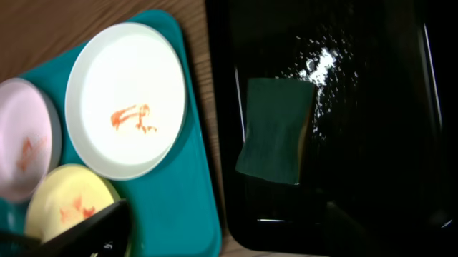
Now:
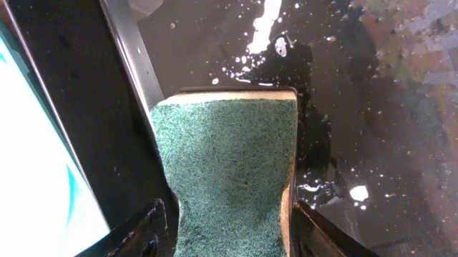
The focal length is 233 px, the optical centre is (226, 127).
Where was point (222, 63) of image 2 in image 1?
[283, 69]
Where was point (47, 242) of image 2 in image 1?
[158, 155]
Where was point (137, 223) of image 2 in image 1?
on the gripper
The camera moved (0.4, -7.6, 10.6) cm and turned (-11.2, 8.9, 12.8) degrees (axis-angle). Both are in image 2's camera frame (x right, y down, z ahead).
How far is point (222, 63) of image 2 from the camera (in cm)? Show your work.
Same point in image 1: (283, 69)
Lens distortion: small
Corrected for the turn = (283, 69) rotated by (11.2, -8.9, -12.8) degrees = (229, 12)
Shift in y = 12 - 63 = -51 px
Pixels from centre = 12 - 127 = -115 px
Depth = (focal length · move down - pixels from centre · move ahead) / shift = (233 · (-7.6) - (-115) · 10.6) / (-51) = (-1770.8 - (-1219)) / (-51) = -551.8 / (-51) = 10.8 cm
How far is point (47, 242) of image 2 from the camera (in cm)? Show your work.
Same point in image 1: (158, 155)
Lens distortion: small
Corrected for the turn = (158, 155) rotated by (11.2, -8.9, -12.8) degrees = (121, 129)
Shift in y = 129 - 242 = -113 px
Pixels from centre = 129 - 127 = 2 px
Depth = (focal length · move down - pixels from centre · move ahead) / shift = (233 · (-7.6) - 2 · 10.6) / (-113) = (-1770.8 - 21.2) / (-113) = -1792 / (-113) = 15.9 cm
